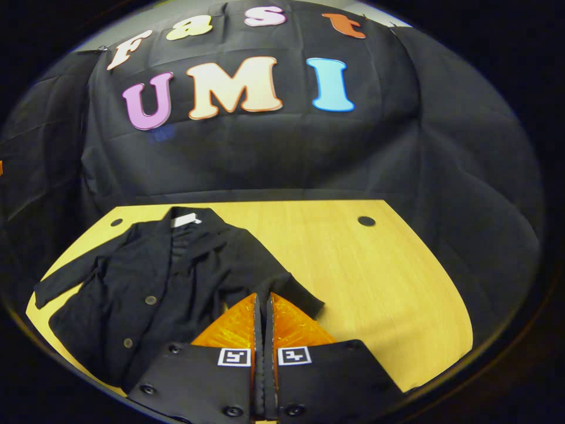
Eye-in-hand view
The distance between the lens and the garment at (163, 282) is 30.4 centimeters.
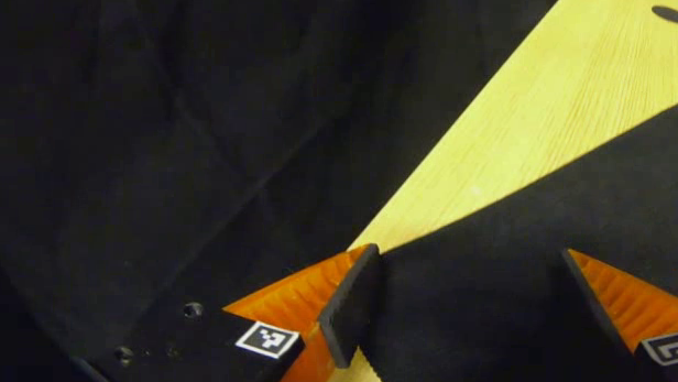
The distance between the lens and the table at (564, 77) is 18.9 centimeters.
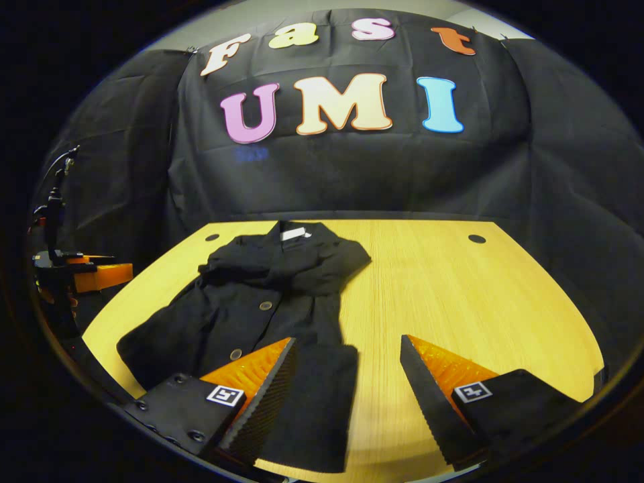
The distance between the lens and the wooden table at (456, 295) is 32.6 centimeters.
